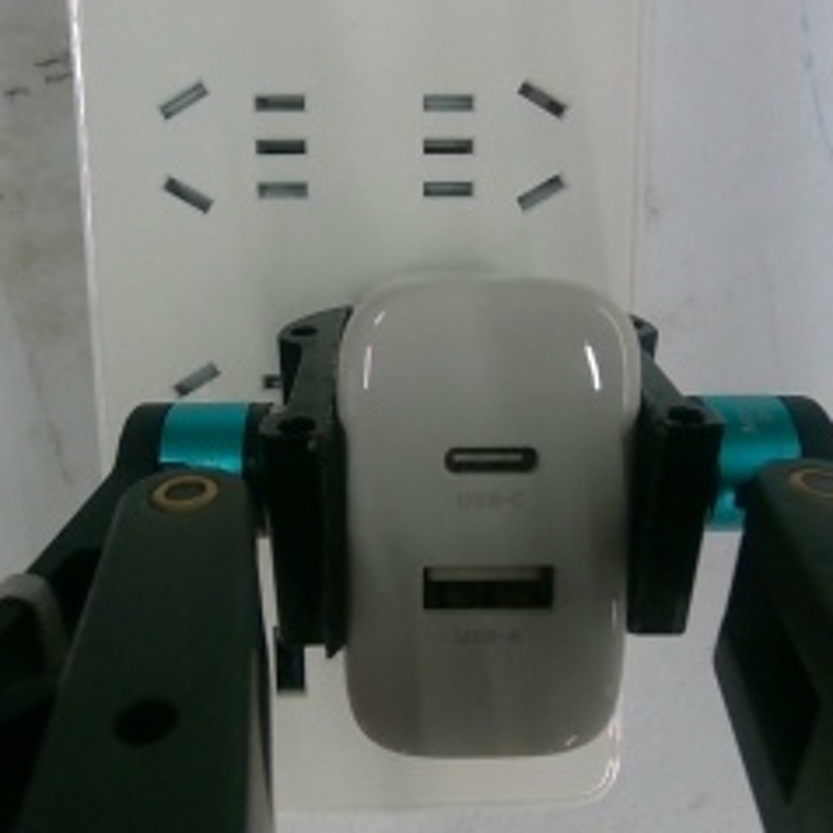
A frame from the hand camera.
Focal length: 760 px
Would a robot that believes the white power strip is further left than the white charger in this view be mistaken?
No.
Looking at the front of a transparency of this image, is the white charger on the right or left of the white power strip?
Right.
